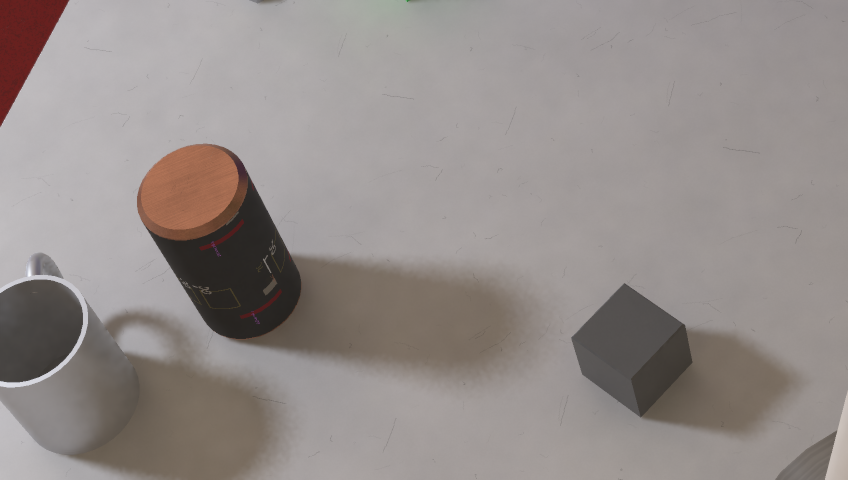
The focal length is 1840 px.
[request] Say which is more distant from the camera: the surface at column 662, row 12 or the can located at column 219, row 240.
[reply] The surface at column 662, row 12
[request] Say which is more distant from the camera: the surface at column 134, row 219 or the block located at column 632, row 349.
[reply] The surface at column 134, row 219
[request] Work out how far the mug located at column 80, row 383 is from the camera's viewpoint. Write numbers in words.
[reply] One thousand fifty-eight millimetres
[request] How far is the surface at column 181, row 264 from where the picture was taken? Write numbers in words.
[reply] One thousand fifty-seven millimetres
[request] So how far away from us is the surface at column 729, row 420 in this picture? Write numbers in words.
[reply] One thousand twenty-seven millimetres
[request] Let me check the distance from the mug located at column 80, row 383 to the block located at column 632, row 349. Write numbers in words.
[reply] Three hundred seventeen millimetres
